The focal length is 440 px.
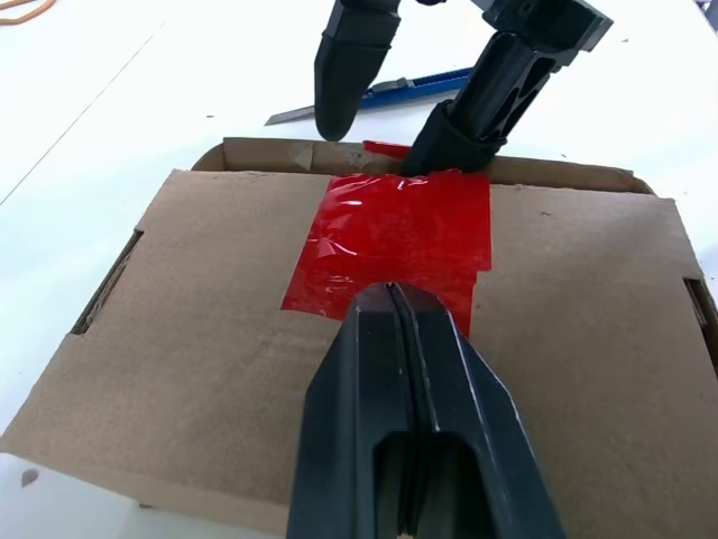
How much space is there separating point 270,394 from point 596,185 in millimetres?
114

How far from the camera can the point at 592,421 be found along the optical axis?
86mm

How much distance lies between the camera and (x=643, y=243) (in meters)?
0.112

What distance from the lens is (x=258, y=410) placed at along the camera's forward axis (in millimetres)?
89

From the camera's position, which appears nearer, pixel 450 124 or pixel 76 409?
pixel 76 409

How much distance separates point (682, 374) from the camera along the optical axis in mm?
92

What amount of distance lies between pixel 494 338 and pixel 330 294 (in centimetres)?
3.9

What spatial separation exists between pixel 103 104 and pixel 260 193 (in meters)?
0.221

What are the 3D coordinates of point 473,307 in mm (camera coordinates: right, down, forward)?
(27, 9, 103)

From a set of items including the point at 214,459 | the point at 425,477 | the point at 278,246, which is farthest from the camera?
the point at 278,246

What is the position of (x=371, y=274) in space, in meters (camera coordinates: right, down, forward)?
(0.003, 0.001, 0.109)

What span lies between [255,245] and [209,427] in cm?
5.0

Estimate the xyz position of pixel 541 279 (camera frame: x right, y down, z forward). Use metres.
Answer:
(0.045, 0.002, 0.108)

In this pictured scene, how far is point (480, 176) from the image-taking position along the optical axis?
0.433 feet

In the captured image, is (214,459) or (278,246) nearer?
(214,459)

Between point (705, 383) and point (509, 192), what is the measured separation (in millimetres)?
65

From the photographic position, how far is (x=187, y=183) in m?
0.136

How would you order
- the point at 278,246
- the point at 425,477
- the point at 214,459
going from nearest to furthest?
the point at 425,477 → the point at 214,459 → the point at 278,246

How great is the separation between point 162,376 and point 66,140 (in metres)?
0.238

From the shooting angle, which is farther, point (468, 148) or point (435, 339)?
point (468, 148)

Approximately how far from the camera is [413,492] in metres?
0.061

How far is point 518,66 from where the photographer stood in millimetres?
123

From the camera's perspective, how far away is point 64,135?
0.268m
